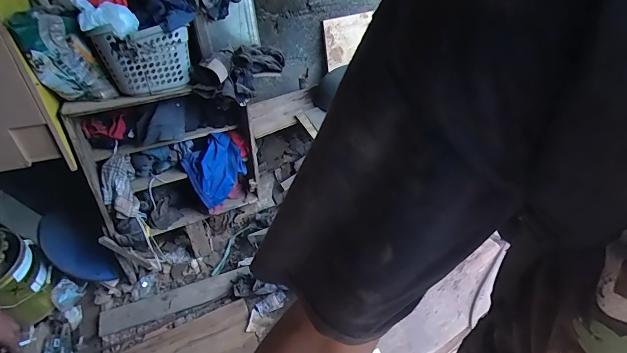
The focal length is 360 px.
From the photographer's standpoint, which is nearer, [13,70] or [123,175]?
[13,70]

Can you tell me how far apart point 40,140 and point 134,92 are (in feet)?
1.05

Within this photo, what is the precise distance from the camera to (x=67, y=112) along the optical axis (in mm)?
1148

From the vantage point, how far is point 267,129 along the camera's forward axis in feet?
4.96

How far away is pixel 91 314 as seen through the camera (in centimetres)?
153.0

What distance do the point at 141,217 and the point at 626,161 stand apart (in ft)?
5.16

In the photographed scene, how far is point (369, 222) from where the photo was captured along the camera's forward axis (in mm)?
217

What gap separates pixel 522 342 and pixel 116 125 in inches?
54.50

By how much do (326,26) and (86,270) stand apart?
4.912 feet

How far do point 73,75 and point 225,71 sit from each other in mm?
463

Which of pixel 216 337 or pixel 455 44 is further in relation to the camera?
pixel 216 337

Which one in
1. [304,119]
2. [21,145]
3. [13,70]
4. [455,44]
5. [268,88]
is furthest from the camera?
[268,88]

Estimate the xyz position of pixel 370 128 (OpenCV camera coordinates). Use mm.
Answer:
(30, -25, 191)

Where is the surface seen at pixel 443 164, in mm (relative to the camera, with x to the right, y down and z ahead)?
(67, -6, 187)

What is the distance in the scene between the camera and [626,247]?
0.19 meters

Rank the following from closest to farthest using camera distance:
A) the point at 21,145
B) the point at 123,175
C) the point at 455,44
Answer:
the point at 455,44 < the point at 21,145 < the point at 123,175

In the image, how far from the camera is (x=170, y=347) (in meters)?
1.40

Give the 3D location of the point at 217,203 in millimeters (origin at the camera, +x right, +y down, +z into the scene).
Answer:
(-398, 114, 1512)

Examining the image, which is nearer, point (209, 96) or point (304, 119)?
point (209, 96)

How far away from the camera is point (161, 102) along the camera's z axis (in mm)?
1311

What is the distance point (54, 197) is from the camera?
1615 millimetres

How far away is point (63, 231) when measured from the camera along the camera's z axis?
159.7cm

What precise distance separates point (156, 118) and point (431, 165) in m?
1.36
